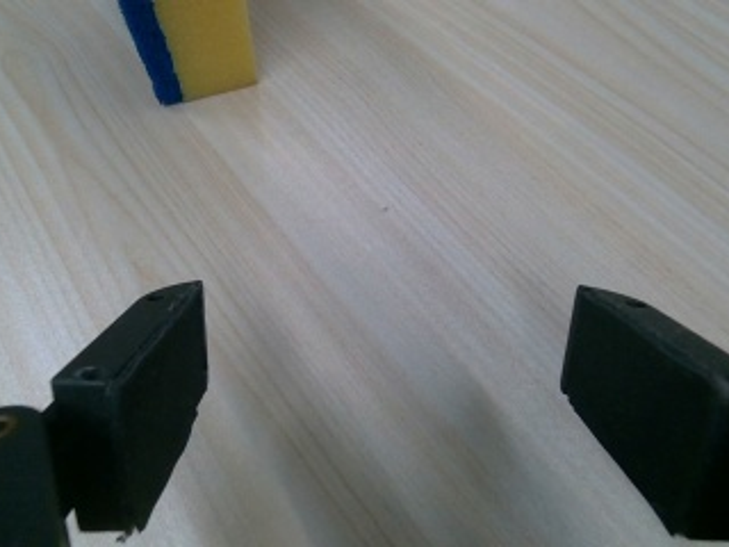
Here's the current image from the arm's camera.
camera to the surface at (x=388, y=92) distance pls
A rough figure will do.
17 cm

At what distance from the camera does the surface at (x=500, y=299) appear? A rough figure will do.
14 cm

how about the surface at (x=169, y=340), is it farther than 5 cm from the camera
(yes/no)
yes

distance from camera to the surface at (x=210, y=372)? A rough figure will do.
13 cm

